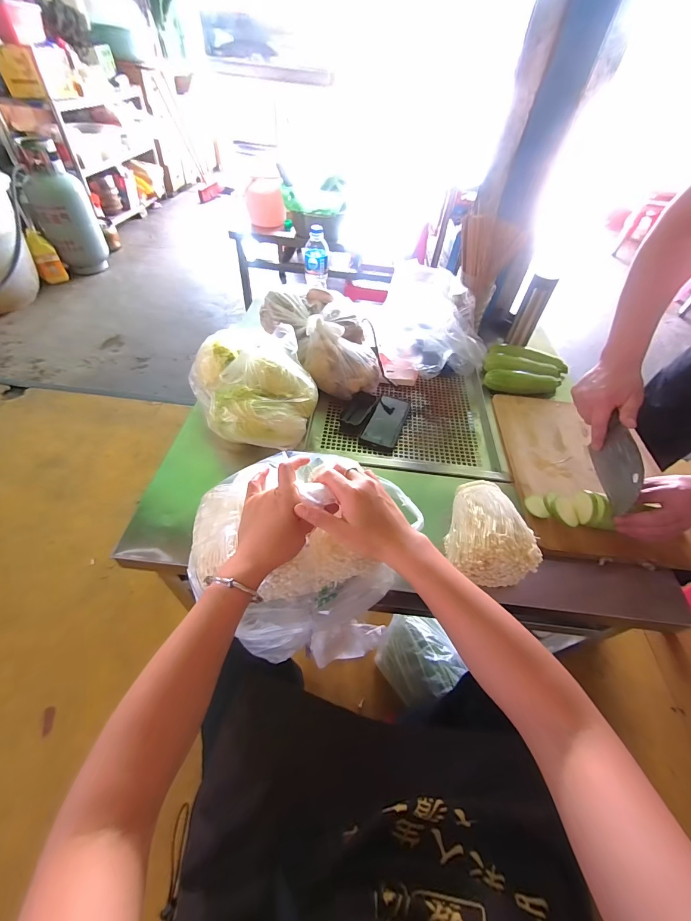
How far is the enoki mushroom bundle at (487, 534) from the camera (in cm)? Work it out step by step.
Endpoints: (490, 482), (490, 588)
True span ~ 16.8 cm
Apparent span = 588 - 482 = 106 px
Focal length ~ 360 px
Depth = focal length * true span / apparent span = 360 * 16.8 / 106 = 57.1 cm
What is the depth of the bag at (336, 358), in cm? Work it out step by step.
Endpoints: (306, 330), (378, 386)
True span ~ 20.2 cm
Apparent span = sqrt((378 - 306)**2 + (386 - 330)**2) = 91 px
Depth = focal length * true span / apparent span = 360 * 20.2 / 91 = 79.9 cm
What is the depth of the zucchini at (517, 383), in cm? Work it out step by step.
Endpoints: (483, 378), (559, 386)
True span ~ 18.7 cm
Apparent span = sqrt((559 - 483)**2 + (386 - 378)**2) = 76 px
Depth = focal length * true span / apparent span = 360 * 18.7 / 76 = 88.6 cm
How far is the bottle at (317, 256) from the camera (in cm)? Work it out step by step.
Endpoints: (315, 224), (315, 288)
True span ~ 17.5 cm
Apparent span = 288 - 224 = 64 px
Depth = focal length * true span / apparent span = 360 * 17.5 / 64 = 98.4 cm
